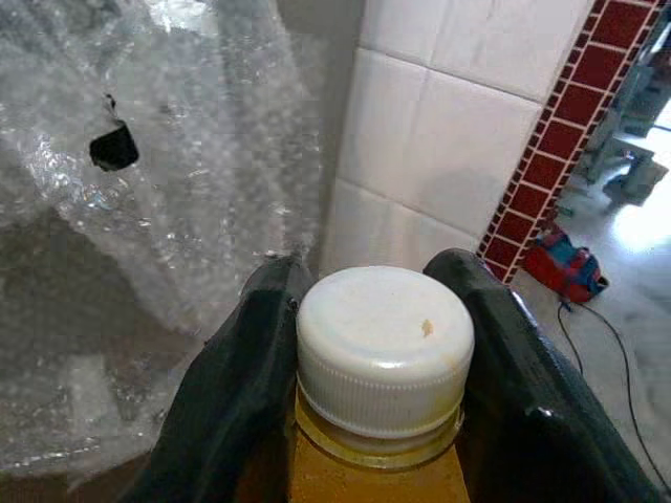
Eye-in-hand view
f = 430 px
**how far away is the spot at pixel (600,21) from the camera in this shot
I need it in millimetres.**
Depth: 530 millimetres.

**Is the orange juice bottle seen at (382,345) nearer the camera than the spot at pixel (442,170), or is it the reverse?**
The orange juice bottle seen at (382,345).

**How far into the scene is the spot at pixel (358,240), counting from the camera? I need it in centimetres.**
It's roughly 84.4 centimetres from the lens.

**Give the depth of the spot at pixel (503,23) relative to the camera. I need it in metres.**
It's roughly 0.585 metres from the lens.

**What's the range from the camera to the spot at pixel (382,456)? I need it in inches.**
Maybe 2.6 inches.

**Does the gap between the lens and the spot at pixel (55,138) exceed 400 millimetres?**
Nope.

